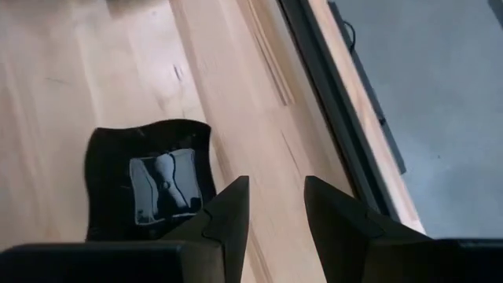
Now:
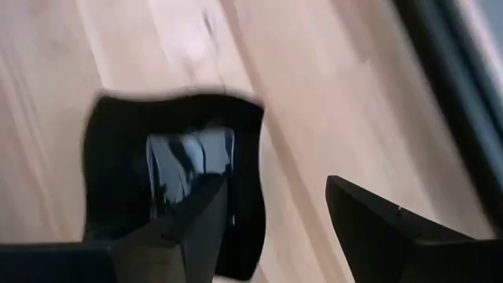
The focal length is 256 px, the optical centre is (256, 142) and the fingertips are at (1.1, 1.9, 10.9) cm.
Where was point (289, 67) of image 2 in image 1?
[233, 106]
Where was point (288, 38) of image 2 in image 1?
[233, 86]
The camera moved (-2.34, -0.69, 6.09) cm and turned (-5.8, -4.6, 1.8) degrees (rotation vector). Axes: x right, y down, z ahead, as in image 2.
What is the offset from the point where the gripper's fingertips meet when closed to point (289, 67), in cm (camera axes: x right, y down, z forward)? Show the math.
Match in image 1: (233, 106)
Lens distortion: small
Without the rotation = (233, 106) rotated by (5.8, 4.6, -1.8) degrees = (252, 80)
Shift in x = 252 - 289 = -37 px
Pixels from centre = 252 - 256 = -4 px
Depth = (focal length * move right - pixels from centre * move ahead) / shift = (256 * (-2.34) - (-4) * 6.09) / (-37) = (-599.04 - (-24.36)) / (-37) = -574.68 / (-37) = 15.5 cm
Right of the camera = (x - centre x) * depth / focal length = (289 - 256) * 15.5 / 256 = 2.0 cm
Down from the camera = (y - centre y) * depth / focal length = (67 - 142) * 15.5 / 256 = -4.5 cm
Offset = (right, down, depth) - fingertips = (2.0, -4.5, 15.5) - (1.1, 1.9, 10.9) = (0.9, -6.4, 4.6) cm
Is that point where the fingertips would close? no
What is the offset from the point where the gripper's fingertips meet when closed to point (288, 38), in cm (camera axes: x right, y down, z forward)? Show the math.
Match in image 1: (233, 86)
Lens distortion: small
Without the rotation = (233, 86) rotated by (5.8, 4.6, -1.8) degrees = (251, 59)
Shift in x = 251 - 288 = -37 px
Pixels from centre = 251 - 256 = -5 px
Depth = (focal length * move right - pixels from centre * move ahead) / shift = (256 * (-2.34) - (-5) * 6.09) / (-37) = (-599.04 - (-30.45)) / (-37) = -568.59 / (-37) = 15.4 cm
Right of the camera = (x - centre x) * depth / focal length = (288 - 256) * 15.4 / 256 = 1.9 cm
Down from the camera = (y - centre y) * depth / focal length = (38 - 142) * 15.4 / 256 = -6.3 cm
Offset = (right, down, depth) - fingertips = (1.9, -6.3, 15.4) - (1.1, 1.9, 10.9) = (0.8, -8.2, 4.5) cm
Is that point where the fingertips would close? no
